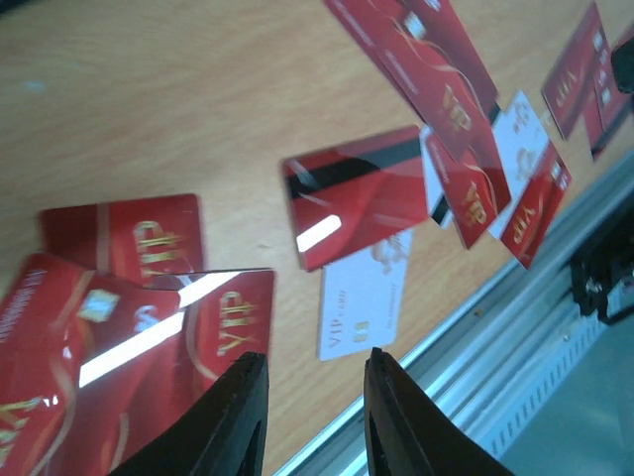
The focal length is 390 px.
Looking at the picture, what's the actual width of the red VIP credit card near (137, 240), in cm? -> Somewhere near 2.9 cm.
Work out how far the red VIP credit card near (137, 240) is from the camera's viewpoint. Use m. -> Close to 0.142 m.
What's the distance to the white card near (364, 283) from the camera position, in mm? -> Close to 208 mm.
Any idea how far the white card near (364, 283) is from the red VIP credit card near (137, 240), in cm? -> It's about 11.5 cm.
